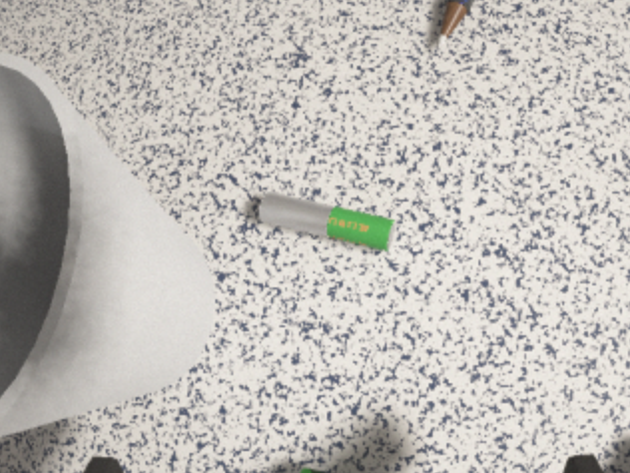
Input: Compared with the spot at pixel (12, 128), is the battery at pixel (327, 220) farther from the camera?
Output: Yes
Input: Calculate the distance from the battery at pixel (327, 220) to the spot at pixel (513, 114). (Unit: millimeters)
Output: Around 75 millimeters
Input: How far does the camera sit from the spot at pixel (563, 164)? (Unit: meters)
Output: Around 0.185 meters
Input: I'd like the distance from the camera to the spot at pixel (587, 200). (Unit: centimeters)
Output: Around 18.0 centimeters
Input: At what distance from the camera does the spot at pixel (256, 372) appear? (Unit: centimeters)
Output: Around 19.0 centimeters
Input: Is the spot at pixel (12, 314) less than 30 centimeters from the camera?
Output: Yes
